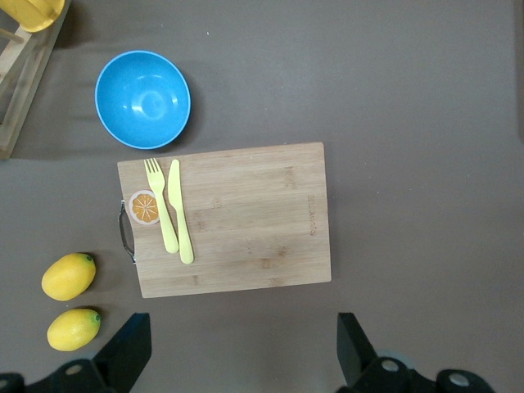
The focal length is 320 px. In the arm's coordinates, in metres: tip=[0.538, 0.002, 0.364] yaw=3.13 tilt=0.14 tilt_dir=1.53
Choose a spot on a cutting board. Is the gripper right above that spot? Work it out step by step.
Cutting board: at (255, 202)
Spot straight below the gripper: (259, 188)
Offset right in the image ~ -0.006 m
Offset up in the image ~ -0.023 m
Image right, in the arm's axes = (cos(yaw), sin(yaw)) = (cos(3.13), sin(3.13)) = (-1.000, 0.012)
Image up, in the arm's axes = (-sin(yaw), cos(yaw)) = (-0.012, -1.000)
Move = offset right * image right + offset up * image up = -0.006 * (-1.000, 0.012) + (-0.023) * (-0.012, -1.000) = (0.006, 0.023) m
Target = tip + move = (0.538, 0.002) + (0.006, 0.023) = (0.544, 0.025) m
Distance to move = sqrt(0.006**2 + 0.023**2) = 0.024 m
Lined up (within 0.02 m)? 0.024 >= 0.02, so no
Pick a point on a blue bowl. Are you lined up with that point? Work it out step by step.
Blue bowl: at (142, 100)
Spot straight below the gripper: (259, 188)
Offset right in the image ~ -0.176 m
Offset up in the image ~ 0.141 m
Image right, in the arm's axes = (cos(yaw), sin(yaw)) = (cos(3.13), sin(3.13)) = (-1.000, 0.012)
Image up, in the arm's axes = (-sin(yaw), cos(yaw)) = (-0.012, -1.000)
Move = offset right * image right + offset up * image up = -0.176 * (-1.000, 0.012) + 0.141 * (-0.012, -1.000) = (0.174, -0.143) m
Target = tip + move = (0.538, 0.002) + (0.174, -0.143) = (0.712, -0.141) m
Distance to move = sqrt(0.174**2 + (-0.143)**2) = 0.225 m
Lined up (within 0.02 m)? 0.225 >= 0.02, so no
